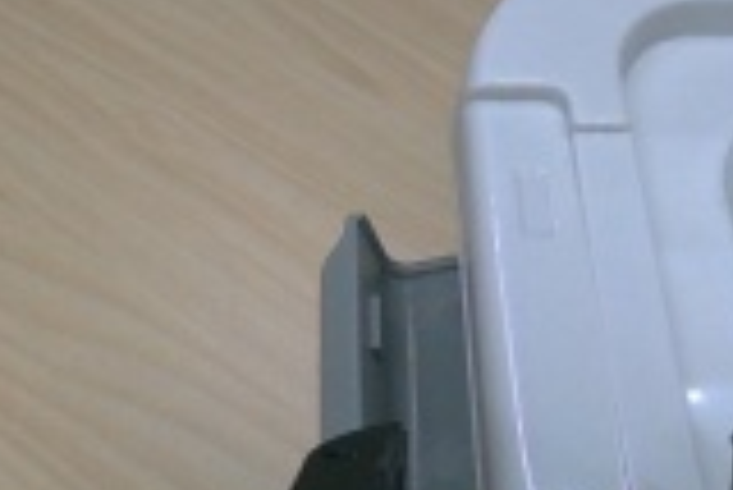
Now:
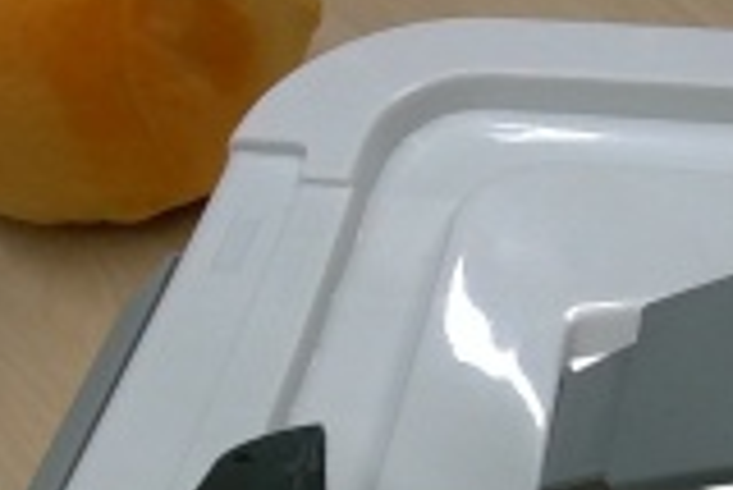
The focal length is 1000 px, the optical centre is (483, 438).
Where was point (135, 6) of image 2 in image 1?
out of view
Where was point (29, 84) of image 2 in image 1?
out of view
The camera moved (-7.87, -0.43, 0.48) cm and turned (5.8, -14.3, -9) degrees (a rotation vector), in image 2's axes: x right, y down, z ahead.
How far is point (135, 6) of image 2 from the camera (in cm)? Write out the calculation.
In image 1: out of view, so can't triangulate
Estimated depth ≈ 25.7 cm
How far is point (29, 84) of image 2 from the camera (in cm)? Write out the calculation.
In image 1: out of view, so can't triangulate
Estimated depth ≈ 26.4 cm
